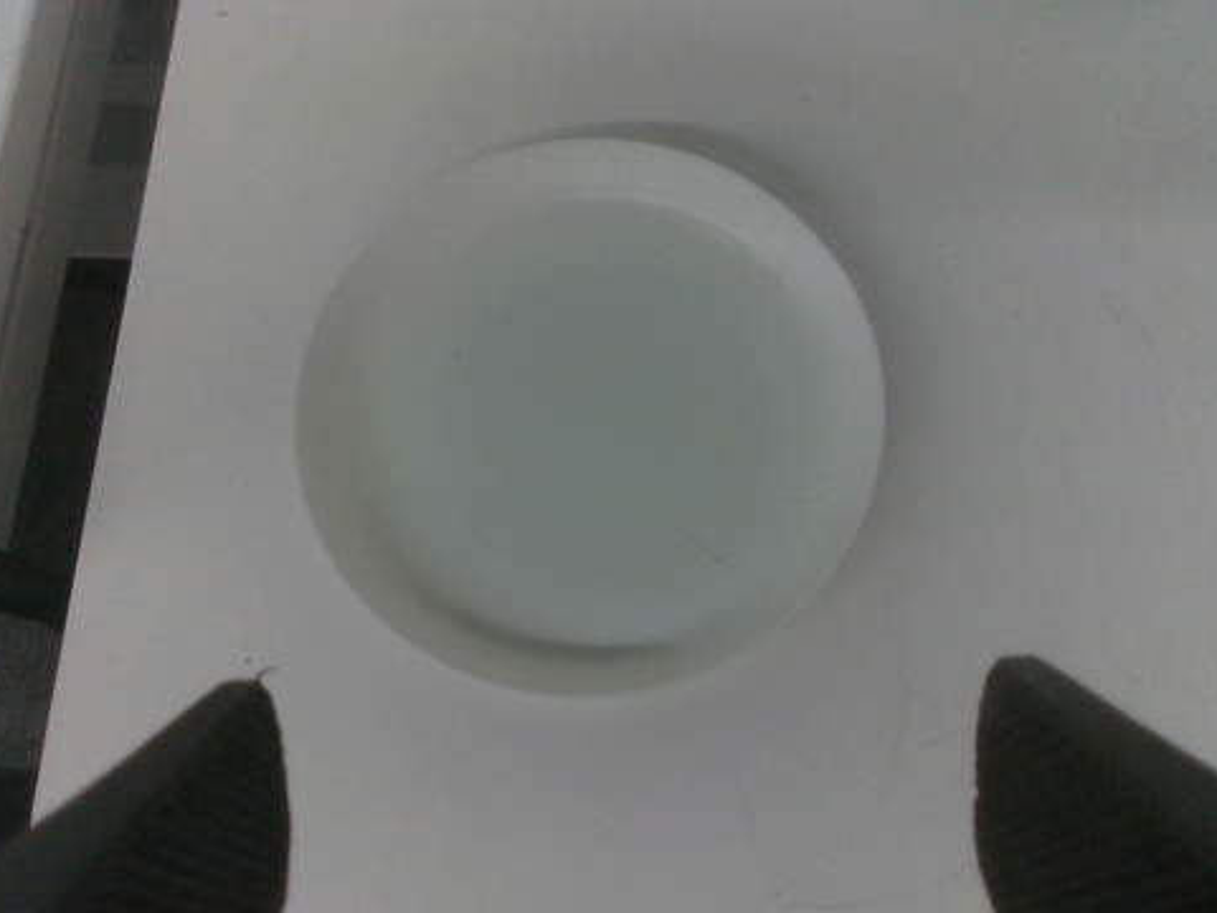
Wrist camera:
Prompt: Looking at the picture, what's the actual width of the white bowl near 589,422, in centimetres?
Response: 18.4 centimetres

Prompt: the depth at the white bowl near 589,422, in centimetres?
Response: 36.8 centimetres

